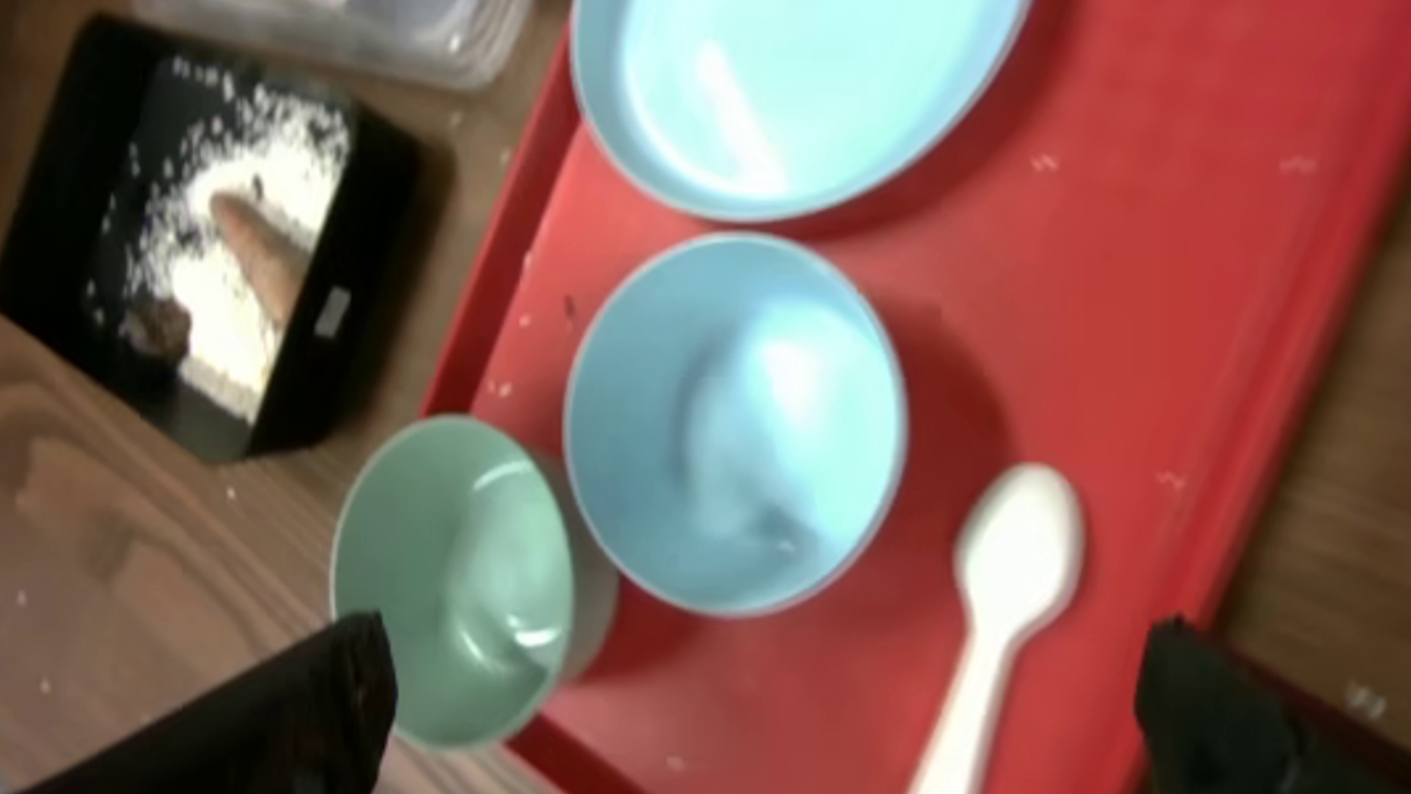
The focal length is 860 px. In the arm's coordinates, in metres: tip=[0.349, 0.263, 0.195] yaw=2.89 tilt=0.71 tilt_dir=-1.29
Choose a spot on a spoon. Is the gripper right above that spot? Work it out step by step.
Spoon: at (1000, 610)
Spot straight below the gripper: (1008, 549)
Error right in the picture ≈ -0.004 m
Error up in the picture ≈ -0.018 m
Picture right, in the arm's axes = (cos(yaw), sin(yaw)) = (cos(2.89), sin(2.89)) = (-0.969, 0.249)
Picture up, in the arm's axes = (-sin(yaw), cos(yaw)) = (-0.249, -0.969)
Move = error right * picture right + error up * picture up = -0.004 * (-0.969, 0.249) + (-0.018) * (-0.249, -0.969) = (0.008, 0.016) m
Target = tip + move = (0.349, 0.263) + (0.008, 0.016) = (0.357, 0.279) m
Length of the move = sqrt(0.008^2 + 0.016^2) = 0.018 m
Lined up (within 0.02 m)? 0.018 < 0.02, so yes
